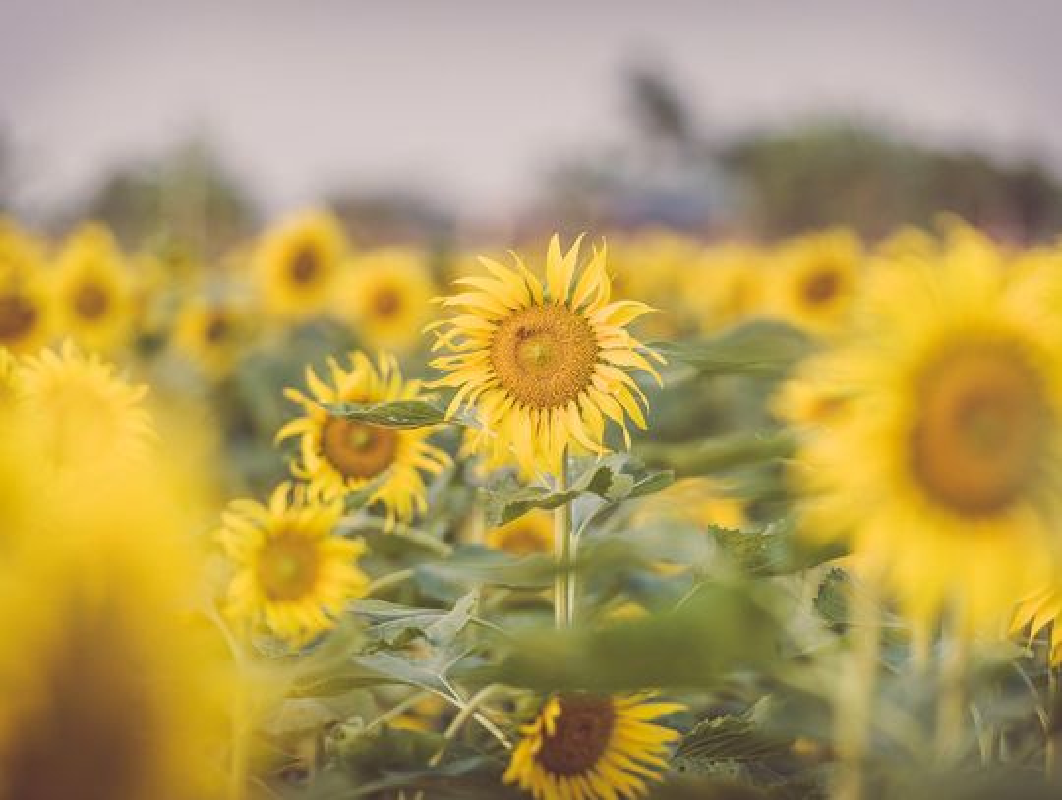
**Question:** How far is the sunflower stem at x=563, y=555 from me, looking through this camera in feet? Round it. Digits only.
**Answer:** 5

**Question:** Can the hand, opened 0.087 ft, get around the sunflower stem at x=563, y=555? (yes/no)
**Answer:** yes

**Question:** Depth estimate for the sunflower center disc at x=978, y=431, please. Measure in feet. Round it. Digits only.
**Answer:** 4

